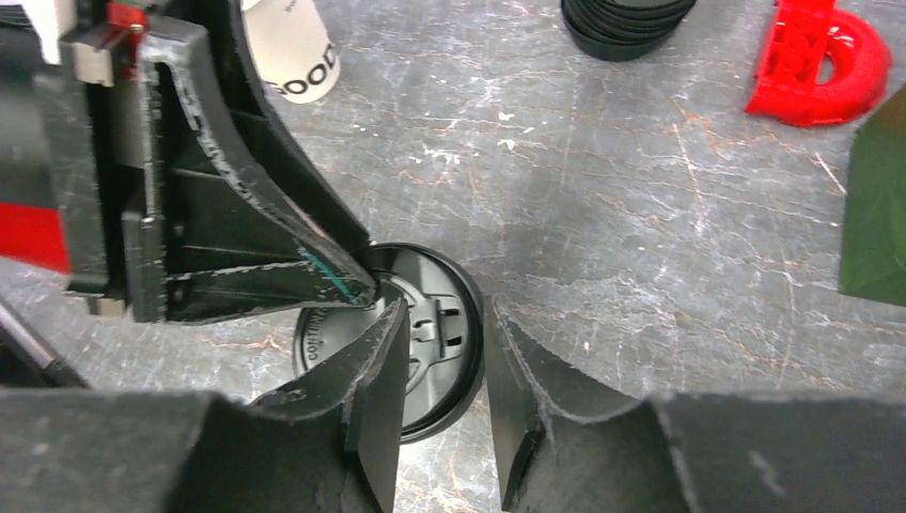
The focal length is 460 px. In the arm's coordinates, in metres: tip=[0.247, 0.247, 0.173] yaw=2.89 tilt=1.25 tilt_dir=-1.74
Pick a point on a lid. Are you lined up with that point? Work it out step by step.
Lid: pixel (427, 406)
Going straight down, the gripper lands at: (469, 334)
Offset right in the picture: about -0.018 m
Offset up in the picture: about -0.028 m
Picture right, in the arm's axes = (cos(yaw), sin(yaw)) = (cos(2.89), sin(2.89)) = (-0.969, 0.249)
Picture up, in the arm's axes = (-sin(yaw), cos(yaw)) = (-0.249, -0.969)
Move = offset right * picture right + offset up * picture up = -0.018 * (-0.969, 0.249) + (-0.028) * (-0.249, -0.969) = (0.024, 0.023) m
Goal = tip + move = (0.247, 0.247) + (0.024, 0.023) = (0.271, 0.270) m
Distance to move = sqrt(0.024^2 + 0.023^2) = 0.033 m
Lined up (within 0.02 m)? 0.033 >= 0.02, so no
